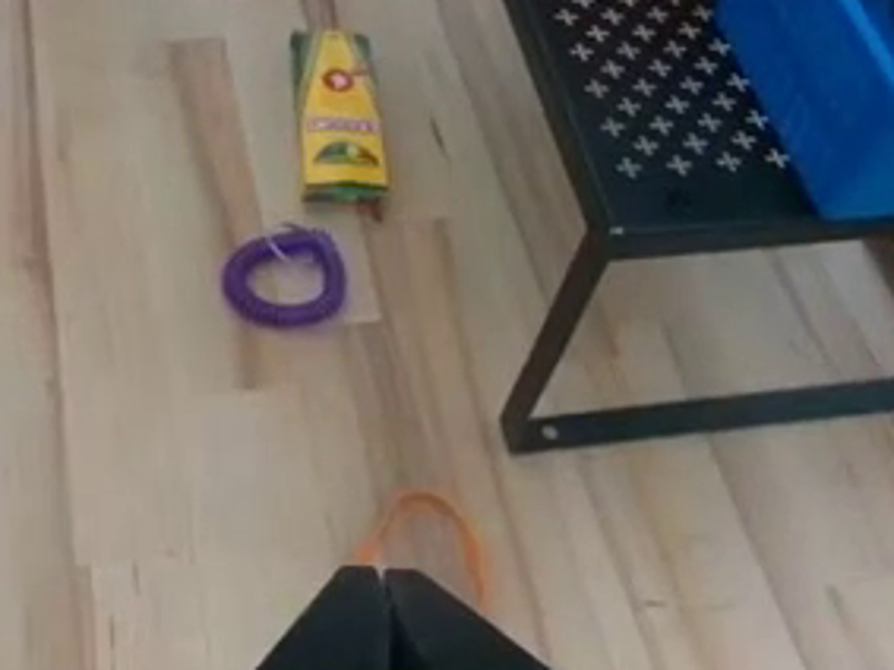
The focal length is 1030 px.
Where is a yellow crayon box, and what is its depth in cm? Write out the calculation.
Position in the image: (339, 118)
Edge pixels: (298, 117), (380, 113)
Apparent size = √((380 − 298)² + (117 − 113)²) = 82 px
True size ≈ 3.8 cm
Distance from the camera = focal length × true size ÷ apparent size = 1030 × 3.8 ÷ 82 = 47.7 cm
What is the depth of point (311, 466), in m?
0.397
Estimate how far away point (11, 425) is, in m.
0.396
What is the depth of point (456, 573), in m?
0.380
